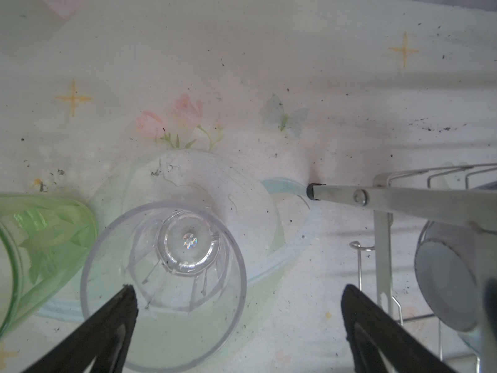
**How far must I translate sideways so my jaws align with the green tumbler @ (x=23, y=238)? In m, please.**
Left 0.112 metres

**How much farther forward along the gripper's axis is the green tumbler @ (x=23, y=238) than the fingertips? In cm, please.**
About 2.5 centimetres

